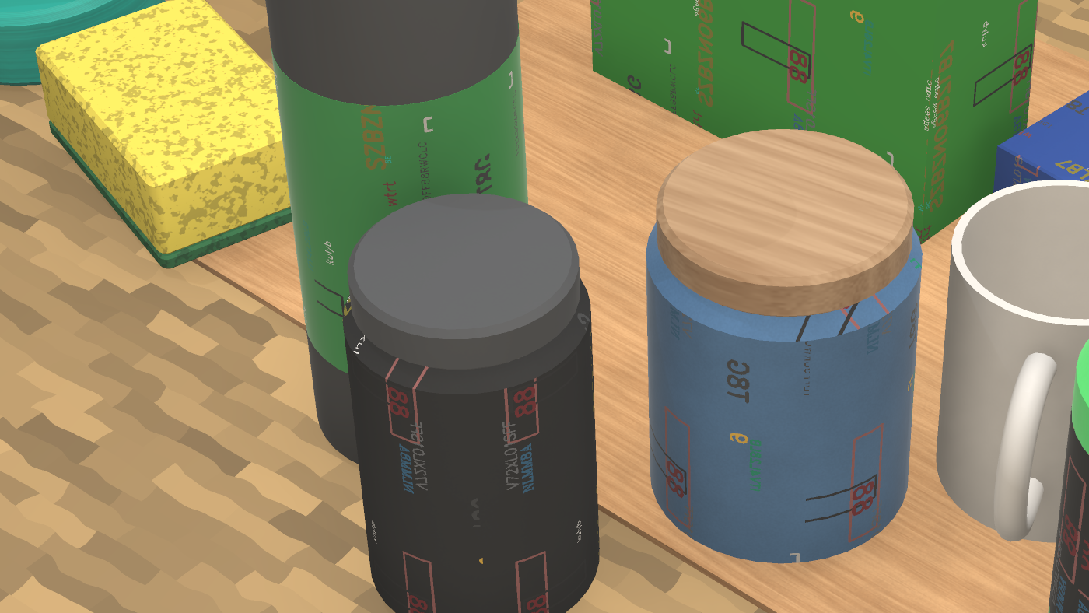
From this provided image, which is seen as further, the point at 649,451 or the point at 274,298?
the point at 274,298

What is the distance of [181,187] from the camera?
37.90 inches

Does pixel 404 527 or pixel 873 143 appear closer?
pixel 404 527

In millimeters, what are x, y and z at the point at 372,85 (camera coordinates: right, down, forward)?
(-51, -65, 791)

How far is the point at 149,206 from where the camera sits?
96.5 centimetres

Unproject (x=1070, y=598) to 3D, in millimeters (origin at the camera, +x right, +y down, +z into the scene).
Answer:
(154, 85, 788)

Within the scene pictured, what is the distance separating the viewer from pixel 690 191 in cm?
81.1

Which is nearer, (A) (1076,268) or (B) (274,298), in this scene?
(A) (1076,268)

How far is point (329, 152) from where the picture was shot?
813mm

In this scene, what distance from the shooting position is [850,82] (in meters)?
0.96

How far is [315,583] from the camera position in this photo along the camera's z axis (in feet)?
2.81

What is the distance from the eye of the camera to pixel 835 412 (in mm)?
807

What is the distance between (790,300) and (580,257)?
0.673 ft

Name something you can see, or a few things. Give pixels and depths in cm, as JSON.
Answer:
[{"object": "sponge", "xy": [172, 127], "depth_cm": 98.1}, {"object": "jar", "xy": [474, 408], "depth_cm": 76.8}]

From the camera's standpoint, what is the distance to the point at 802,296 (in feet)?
2.56

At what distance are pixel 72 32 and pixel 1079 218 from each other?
42.1 cm

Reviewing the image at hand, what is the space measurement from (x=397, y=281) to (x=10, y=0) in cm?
35.7

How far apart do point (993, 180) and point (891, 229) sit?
0.21m
